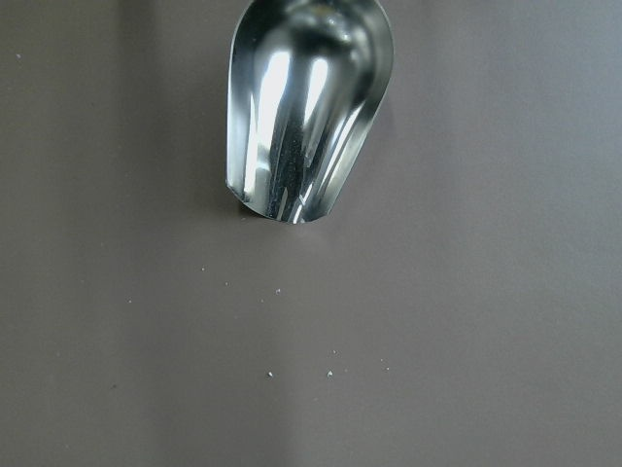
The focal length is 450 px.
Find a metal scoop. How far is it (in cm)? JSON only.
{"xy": [312, 60], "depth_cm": 27.9}
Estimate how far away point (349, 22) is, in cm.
27.1
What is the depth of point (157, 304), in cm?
30.6
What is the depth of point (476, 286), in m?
0.29
